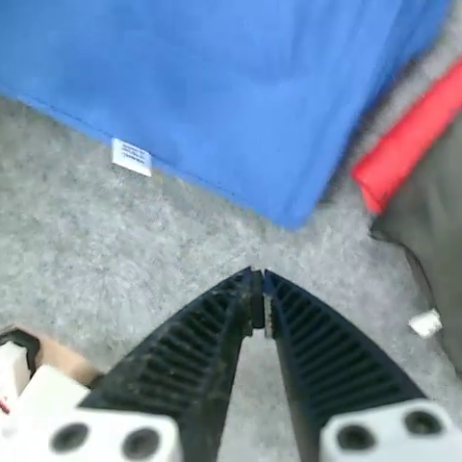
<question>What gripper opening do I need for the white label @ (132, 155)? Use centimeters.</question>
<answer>The white label @ (132, 155): about 1.1cm.</answer>
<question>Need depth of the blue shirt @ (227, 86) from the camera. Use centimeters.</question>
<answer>19.4cm.</answer>
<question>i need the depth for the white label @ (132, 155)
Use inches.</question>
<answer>About 8.0in.</answer>
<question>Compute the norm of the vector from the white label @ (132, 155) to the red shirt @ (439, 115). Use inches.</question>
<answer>Approximately 5.5in.</answer>
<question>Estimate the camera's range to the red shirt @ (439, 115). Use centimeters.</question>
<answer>Estimated at 19.1cm.</answer>
